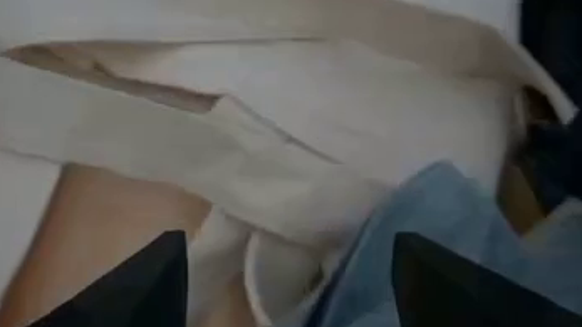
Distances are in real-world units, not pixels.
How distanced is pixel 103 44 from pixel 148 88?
29mm

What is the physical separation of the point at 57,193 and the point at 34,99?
0.040 m

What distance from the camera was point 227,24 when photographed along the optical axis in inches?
10.56

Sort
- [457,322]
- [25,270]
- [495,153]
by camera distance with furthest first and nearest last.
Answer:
[495,153] → [25,270] → [457,322]

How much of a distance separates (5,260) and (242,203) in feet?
0.297

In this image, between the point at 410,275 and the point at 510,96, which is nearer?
the point at 410,275

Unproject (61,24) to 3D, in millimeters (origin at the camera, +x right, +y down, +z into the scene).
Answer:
(-102, -62, 232)

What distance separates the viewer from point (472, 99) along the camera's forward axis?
26.7 centimetres

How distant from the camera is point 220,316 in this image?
21.7 cm

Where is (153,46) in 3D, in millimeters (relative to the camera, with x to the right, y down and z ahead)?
(-66, -56, 256)

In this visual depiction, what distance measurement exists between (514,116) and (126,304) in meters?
0.248

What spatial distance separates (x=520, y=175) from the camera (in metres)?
0.281

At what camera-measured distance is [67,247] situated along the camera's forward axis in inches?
8.33

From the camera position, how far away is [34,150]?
0.213m

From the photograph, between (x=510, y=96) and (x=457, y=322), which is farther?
(x=510, y=96)

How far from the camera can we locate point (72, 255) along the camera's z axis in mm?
211

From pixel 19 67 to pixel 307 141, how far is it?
124 mm

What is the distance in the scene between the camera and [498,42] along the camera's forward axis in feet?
0.867

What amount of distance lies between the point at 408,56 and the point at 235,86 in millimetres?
89

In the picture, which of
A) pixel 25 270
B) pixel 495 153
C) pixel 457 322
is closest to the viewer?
pixel 457 322

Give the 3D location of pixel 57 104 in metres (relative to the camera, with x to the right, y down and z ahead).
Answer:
(-0.094, -0.024, 0.210)

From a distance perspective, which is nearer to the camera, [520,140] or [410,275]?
[410,275]

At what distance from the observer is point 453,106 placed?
0.263m
